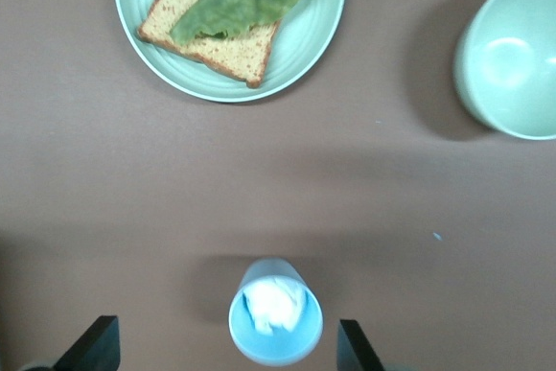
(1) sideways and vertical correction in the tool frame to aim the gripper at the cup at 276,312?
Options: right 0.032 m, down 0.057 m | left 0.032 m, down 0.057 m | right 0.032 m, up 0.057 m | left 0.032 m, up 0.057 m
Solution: right 0.032 m, down 0.057 m
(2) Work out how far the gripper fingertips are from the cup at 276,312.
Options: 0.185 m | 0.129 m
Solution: 0.185 m
